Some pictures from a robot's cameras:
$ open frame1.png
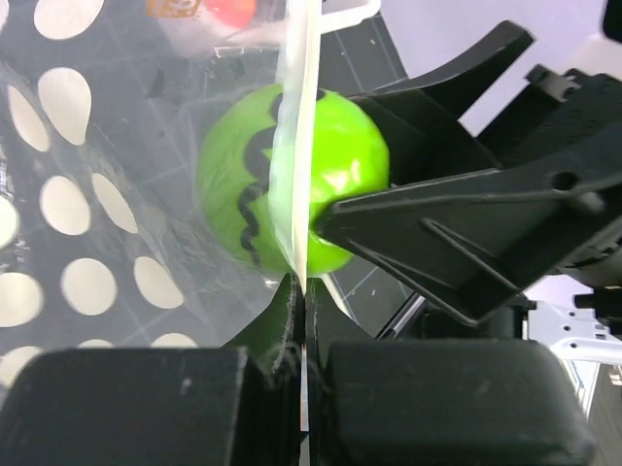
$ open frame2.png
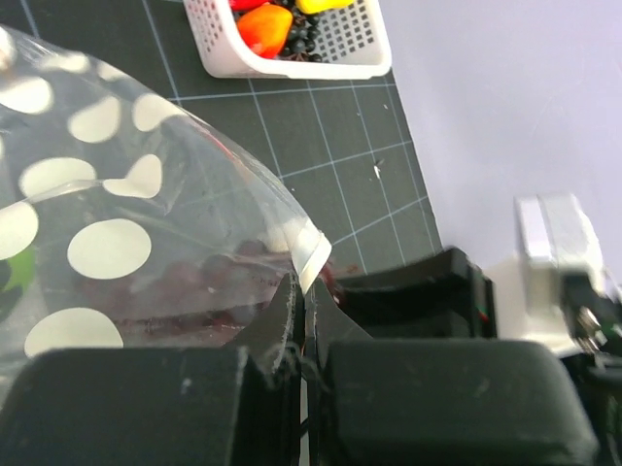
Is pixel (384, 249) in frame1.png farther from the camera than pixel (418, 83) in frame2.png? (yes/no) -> no
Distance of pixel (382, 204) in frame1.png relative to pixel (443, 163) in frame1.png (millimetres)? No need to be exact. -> 92 millimeters
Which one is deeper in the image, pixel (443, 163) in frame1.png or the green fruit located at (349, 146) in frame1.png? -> pixel (443, 163) in frame1.png
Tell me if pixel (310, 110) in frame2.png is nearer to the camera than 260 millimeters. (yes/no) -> no
